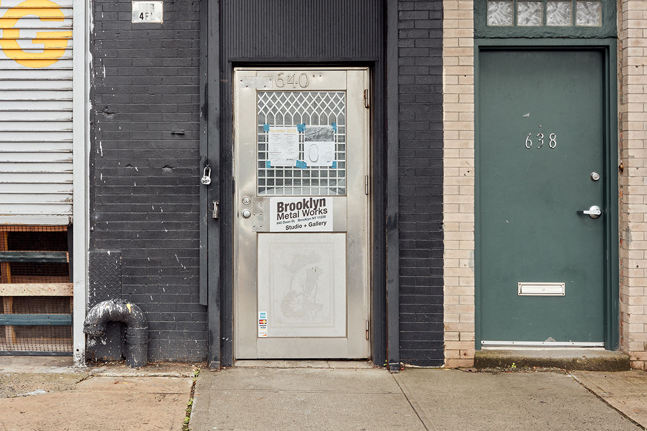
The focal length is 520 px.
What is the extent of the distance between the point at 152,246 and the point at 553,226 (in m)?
3.40

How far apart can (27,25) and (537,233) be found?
181 inches

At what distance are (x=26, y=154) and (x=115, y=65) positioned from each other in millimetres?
1033

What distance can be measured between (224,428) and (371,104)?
2.73m

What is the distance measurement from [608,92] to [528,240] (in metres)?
1.42

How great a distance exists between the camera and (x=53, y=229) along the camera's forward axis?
4461 millimetres

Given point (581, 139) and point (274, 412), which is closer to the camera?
point (274, 412)

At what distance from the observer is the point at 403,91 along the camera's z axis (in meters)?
4.30

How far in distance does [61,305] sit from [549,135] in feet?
14.6

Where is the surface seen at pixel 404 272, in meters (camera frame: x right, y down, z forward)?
(0.67, 0.47, 4.32)

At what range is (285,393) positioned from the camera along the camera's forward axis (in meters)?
3.75

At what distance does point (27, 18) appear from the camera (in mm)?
4265

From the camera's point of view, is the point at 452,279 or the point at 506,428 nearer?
the point at 506,428

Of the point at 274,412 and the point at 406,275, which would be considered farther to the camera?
the point at 406,275

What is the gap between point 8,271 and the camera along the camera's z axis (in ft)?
14.7

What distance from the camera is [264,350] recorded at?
4.41 m

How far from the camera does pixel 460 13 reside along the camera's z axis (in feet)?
14.1

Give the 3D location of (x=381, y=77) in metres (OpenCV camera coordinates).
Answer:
(0.48, -1.15, 4.36)

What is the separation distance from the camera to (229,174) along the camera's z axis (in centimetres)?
435

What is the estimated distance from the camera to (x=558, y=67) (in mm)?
4488

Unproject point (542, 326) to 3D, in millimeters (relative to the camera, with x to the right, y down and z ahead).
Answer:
(1892, 956, 4531)
